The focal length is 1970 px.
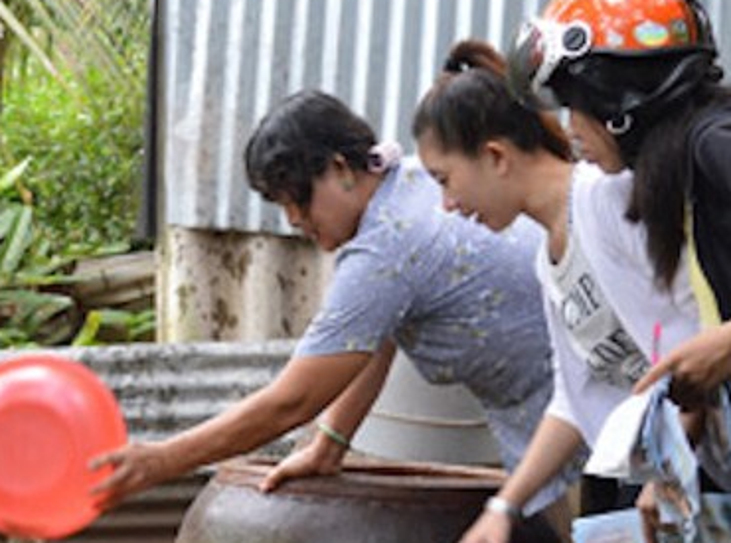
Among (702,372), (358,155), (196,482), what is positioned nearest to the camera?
(702,372)

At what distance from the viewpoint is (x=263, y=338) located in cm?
732

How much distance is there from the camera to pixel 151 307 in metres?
9.76

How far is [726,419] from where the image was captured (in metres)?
3.91

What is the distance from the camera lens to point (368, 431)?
5.90m

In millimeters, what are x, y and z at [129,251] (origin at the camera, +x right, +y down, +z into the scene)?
(-1270, -106, 10559)

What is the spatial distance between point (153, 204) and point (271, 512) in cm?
300

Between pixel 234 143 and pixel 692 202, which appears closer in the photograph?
pixel 692 202

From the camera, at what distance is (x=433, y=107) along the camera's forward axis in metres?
4.69

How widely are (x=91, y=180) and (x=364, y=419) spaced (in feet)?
20.2

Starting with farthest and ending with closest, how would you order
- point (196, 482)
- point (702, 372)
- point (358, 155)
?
point (196, 482) → point (358, 155) → point (702, 372)

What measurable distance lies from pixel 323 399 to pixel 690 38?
1.33 metres

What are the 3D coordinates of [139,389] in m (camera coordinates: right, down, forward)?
(-0.79, 0.41, 6.85)

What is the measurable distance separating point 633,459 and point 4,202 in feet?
23.6

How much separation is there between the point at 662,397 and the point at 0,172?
7702 mm

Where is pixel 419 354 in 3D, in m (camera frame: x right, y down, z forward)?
(0.14, 0.22, 5.12)

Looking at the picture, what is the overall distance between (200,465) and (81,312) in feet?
17.0

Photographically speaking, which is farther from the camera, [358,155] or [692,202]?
[358,155]

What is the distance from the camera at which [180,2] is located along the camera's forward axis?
719 centimetres

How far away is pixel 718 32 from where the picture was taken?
7.00 meters

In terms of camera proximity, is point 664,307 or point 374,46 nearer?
point 664,307

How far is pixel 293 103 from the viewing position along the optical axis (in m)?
5.00

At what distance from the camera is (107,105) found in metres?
12.2
